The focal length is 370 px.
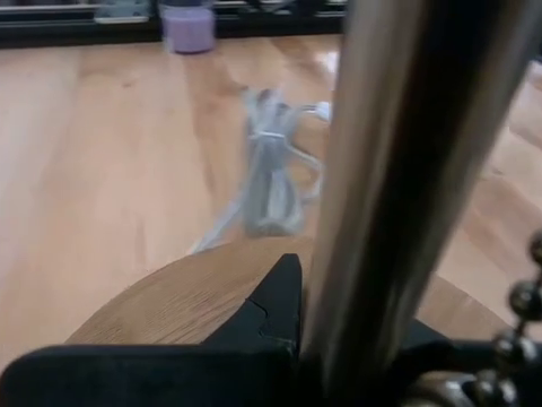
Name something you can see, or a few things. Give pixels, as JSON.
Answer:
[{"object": "coiled white cable", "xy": [272, 170]}, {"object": "metal stem", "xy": [409, 170]}]

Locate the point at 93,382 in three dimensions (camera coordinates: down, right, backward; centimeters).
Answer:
(1.8, -1.8, -3.7)

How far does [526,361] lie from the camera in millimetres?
35

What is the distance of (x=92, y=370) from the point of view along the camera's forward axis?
3.6cm

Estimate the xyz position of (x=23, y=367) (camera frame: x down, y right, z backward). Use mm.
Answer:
(17, -25, -37)

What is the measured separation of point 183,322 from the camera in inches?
4.40

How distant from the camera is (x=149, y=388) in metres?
0.037

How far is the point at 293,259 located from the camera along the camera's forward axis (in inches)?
3.84

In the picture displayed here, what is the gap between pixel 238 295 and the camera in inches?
4.72

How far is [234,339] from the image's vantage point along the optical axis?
0.193 feet

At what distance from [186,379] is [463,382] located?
28mm

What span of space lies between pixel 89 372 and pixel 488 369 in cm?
4.0

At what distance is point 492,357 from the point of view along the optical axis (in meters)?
0.035
